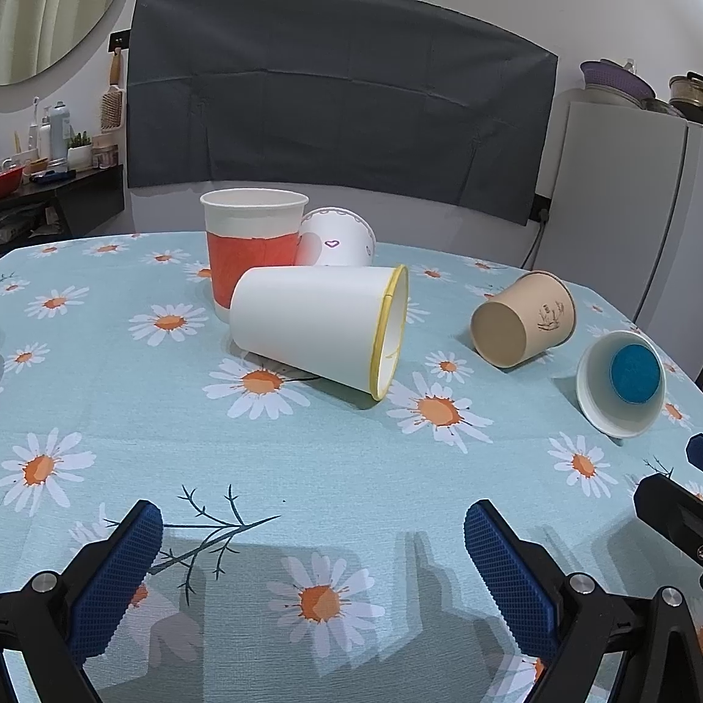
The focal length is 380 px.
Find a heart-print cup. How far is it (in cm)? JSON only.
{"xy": [334, 235], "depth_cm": 26.2}
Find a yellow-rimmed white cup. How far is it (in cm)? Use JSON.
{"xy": [334, 324], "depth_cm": 18.0}
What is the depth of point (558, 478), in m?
0.179
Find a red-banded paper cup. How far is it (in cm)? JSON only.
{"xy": [252, 224], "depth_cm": 21.1}
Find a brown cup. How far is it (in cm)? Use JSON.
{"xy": [534, 315], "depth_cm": 23.4}
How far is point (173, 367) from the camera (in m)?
0.220
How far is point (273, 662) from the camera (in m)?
0.103
